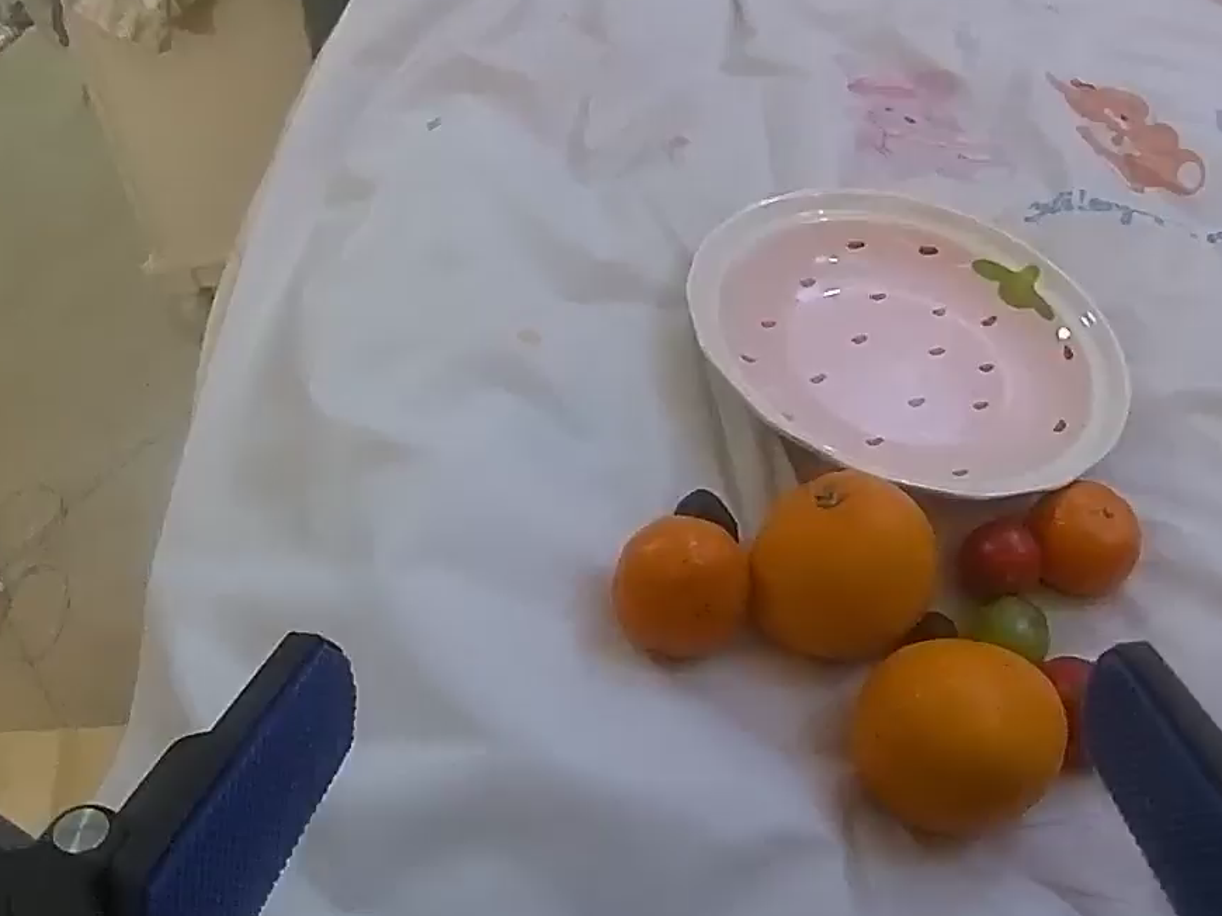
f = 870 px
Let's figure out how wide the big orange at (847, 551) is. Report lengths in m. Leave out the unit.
0.059
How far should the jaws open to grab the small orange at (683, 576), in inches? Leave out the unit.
1.6
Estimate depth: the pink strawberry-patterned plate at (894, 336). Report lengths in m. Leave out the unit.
0.398
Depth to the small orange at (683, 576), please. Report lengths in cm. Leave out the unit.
25.4
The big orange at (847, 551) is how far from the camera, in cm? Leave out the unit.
25.9
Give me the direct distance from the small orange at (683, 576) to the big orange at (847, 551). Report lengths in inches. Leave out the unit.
2.0
